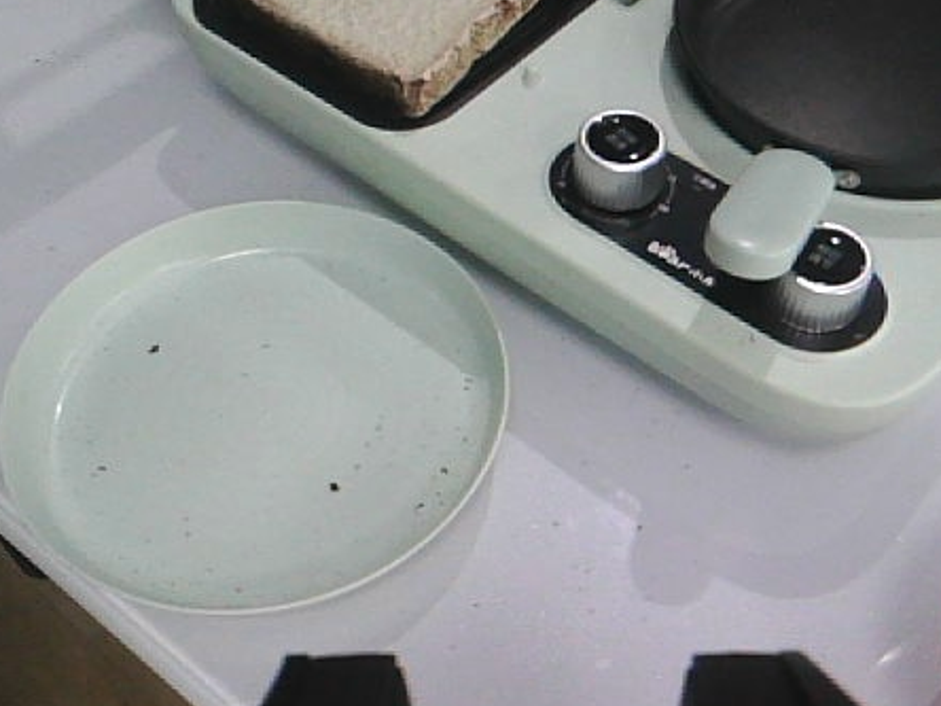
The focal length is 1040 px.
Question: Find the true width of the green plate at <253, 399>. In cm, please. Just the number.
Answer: 18.3

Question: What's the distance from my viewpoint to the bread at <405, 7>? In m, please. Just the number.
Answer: 0.416

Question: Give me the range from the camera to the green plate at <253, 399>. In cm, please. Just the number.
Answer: 40.4

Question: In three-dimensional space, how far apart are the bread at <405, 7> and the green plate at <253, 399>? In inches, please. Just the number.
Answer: 6.6

